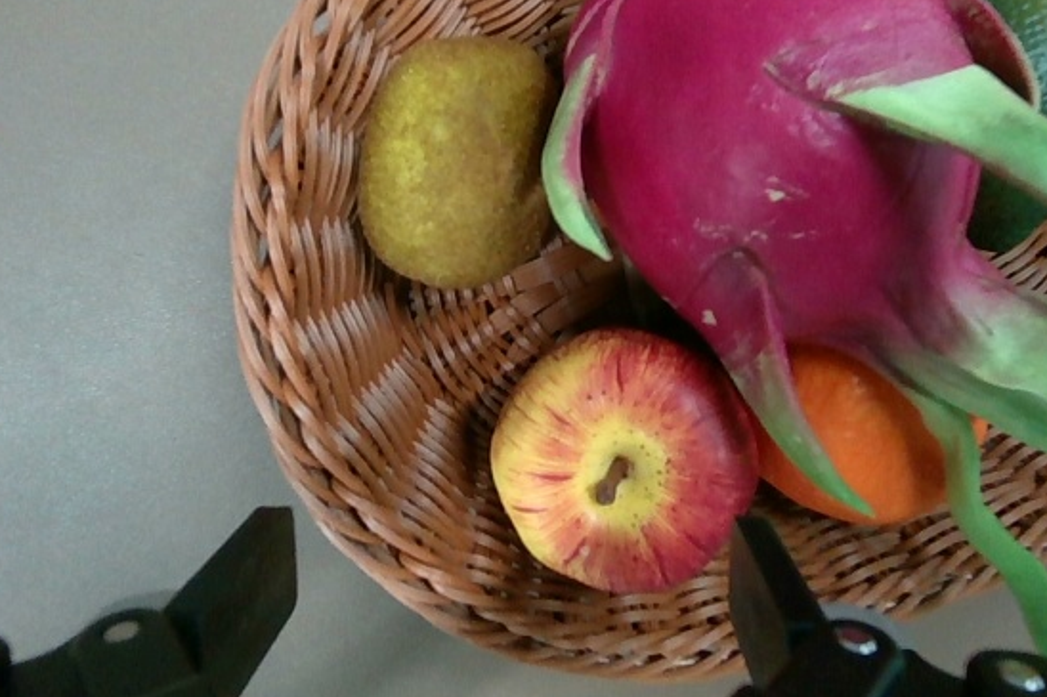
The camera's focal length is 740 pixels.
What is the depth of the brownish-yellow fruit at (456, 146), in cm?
18.6
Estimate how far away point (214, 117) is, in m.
0.235
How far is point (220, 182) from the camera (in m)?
0.237
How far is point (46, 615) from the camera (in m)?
0.241
